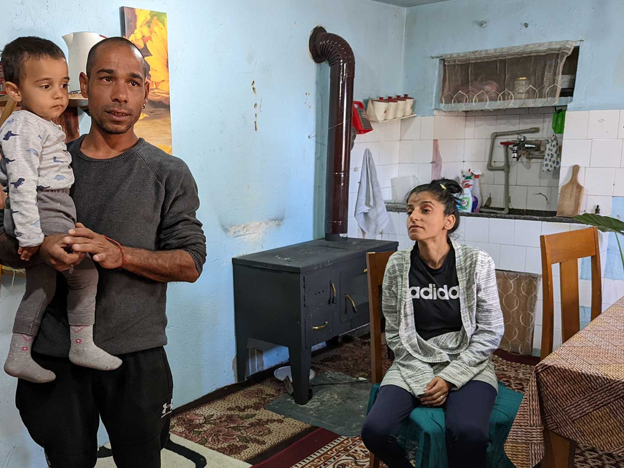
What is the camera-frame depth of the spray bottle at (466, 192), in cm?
412.5
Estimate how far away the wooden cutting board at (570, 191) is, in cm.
368.6
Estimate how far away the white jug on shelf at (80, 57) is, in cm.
216.4
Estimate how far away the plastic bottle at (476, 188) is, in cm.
432.8
